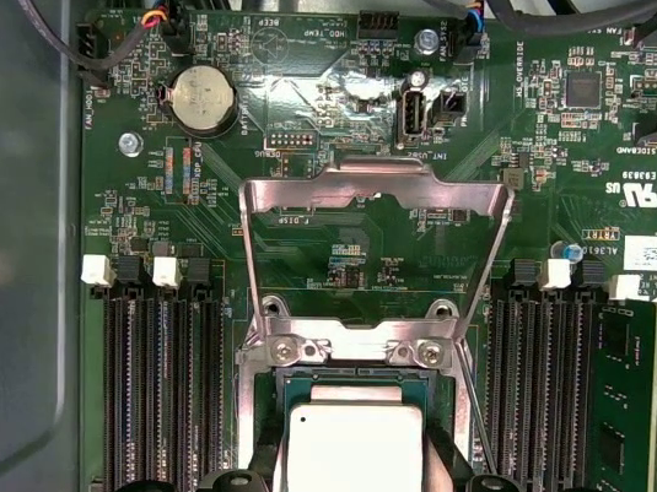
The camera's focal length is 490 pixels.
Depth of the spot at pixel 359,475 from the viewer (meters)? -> 0.148 meters
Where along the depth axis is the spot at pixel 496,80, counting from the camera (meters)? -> 0.163 meters
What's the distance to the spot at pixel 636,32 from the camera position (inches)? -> 6.4 inches
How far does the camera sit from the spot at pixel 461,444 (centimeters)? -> 15.8 centimeters
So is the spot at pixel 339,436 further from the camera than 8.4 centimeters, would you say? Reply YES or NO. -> YES
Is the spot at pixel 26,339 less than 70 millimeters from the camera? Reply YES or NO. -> NO
